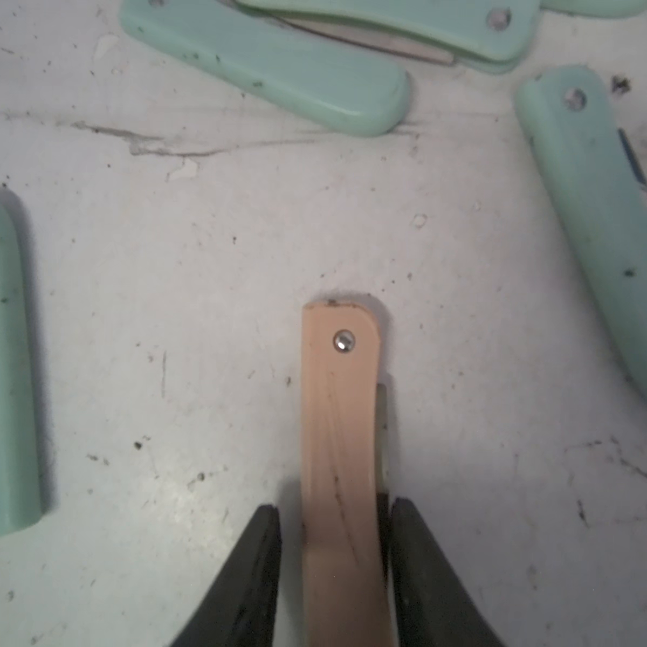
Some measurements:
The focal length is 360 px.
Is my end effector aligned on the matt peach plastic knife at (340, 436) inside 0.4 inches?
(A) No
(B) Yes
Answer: (A) No
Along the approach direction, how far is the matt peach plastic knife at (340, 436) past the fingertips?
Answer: 0.007 meters.
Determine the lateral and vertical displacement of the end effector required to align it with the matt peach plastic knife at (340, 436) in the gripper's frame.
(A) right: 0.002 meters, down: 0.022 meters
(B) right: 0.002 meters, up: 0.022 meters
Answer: (B) right: 0.002 meters, up: 0.022 meters
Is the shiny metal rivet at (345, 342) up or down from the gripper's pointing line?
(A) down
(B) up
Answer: (B) up
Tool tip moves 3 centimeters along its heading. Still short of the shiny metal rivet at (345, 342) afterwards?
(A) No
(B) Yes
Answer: (A) No
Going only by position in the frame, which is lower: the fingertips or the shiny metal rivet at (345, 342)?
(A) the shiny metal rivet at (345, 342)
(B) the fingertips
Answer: (B) the fingertips
